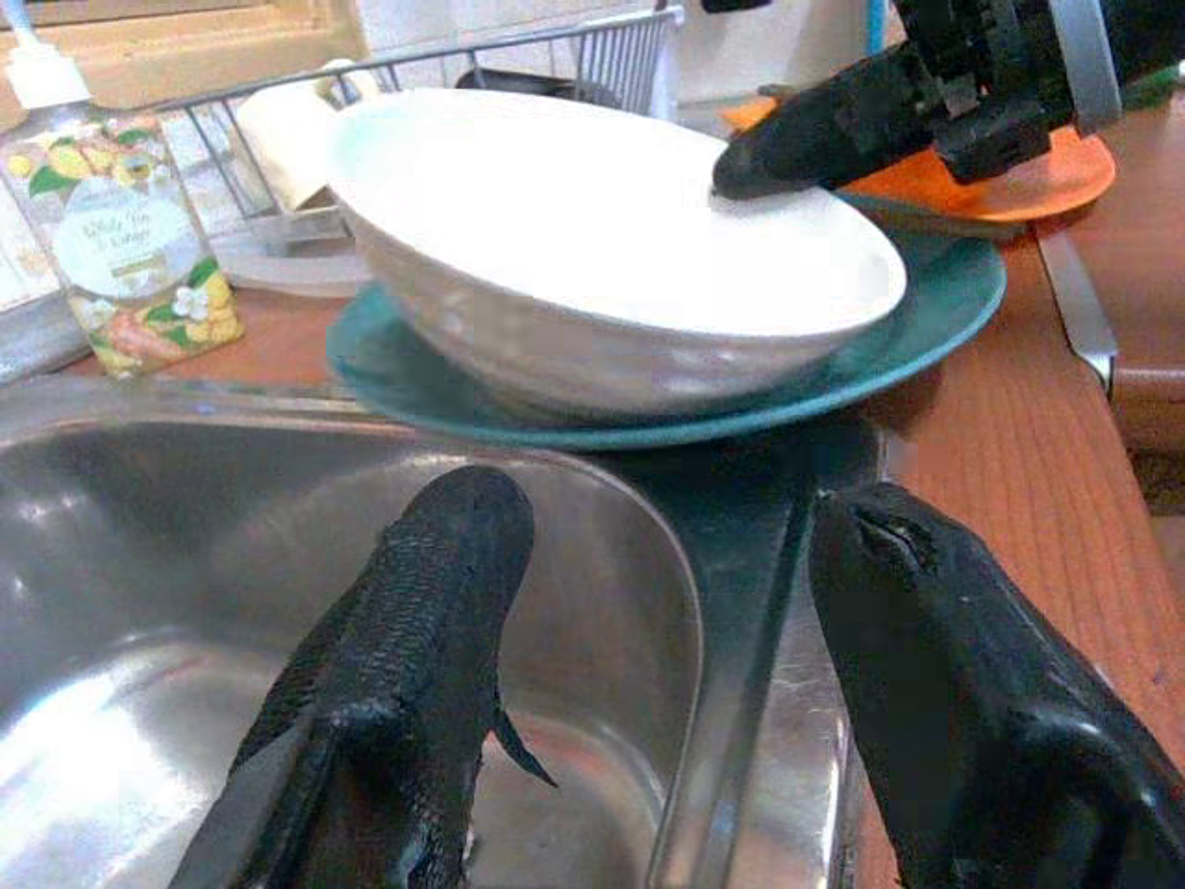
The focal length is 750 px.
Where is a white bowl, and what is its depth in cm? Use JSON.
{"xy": [548, 239], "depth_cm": 28.3}
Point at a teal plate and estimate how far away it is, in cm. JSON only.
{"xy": [400, 380], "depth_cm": 23.5}
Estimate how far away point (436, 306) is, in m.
0.177
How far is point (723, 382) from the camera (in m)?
0.186
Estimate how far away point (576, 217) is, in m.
0.290
